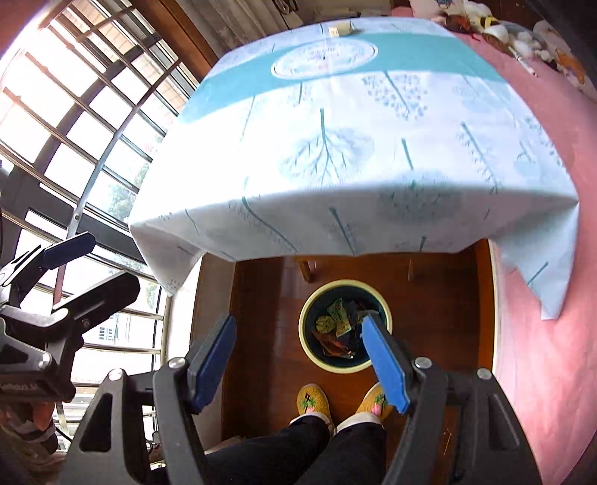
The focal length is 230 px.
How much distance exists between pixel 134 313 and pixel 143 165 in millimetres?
458

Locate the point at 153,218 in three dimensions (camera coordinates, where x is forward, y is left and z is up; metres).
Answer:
(0.284, 0.214, 0.057)

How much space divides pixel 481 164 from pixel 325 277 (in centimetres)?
73.1

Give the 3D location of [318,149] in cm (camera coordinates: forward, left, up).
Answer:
(21.5, -1.9, 10.9)

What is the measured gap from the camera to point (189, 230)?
293 millimetres

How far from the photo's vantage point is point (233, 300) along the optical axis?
0.876 metres

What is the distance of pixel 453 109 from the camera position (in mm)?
179

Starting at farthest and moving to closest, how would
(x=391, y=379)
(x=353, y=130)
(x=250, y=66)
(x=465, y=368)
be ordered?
(x=465, y=368) > (x=250, y=66) > (x=353, y=130) > (x=391, y=379)

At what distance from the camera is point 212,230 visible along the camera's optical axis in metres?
0.288

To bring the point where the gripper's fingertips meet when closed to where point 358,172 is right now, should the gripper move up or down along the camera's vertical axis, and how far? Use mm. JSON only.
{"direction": "up", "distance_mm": 111}

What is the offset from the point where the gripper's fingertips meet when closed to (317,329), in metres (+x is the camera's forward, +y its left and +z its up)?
(0.532, -0.054, -0.182)

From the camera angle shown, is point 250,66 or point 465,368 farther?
point 465,368

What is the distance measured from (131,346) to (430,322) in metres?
0.989

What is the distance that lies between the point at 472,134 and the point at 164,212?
392 millimetres

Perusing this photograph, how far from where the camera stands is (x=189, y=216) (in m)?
0.263

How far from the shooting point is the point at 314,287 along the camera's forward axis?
0.863 m

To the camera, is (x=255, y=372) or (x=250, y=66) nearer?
(x=250, y=66)

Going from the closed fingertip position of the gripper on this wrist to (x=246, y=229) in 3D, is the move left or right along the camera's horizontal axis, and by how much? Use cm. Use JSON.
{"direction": "left", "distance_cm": 6.6}

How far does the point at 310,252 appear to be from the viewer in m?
0.341

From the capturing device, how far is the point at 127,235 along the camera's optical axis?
20.81 inches

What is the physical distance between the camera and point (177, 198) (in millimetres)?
270

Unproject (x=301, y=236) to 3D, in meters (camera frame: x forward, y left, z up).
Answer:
(0.287, -0.003, 0.025)

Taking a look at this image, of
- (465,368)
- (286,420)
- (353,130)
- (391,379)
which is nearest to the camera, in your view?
(391,379)

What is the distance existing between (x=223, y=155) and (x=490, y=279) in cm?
66.5

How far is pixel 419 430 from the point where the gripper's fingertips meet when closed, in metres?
0.093

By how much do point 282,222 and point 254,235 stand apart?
55mm

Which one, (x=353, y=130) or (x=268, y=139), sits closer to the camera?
(x=353, y=130)
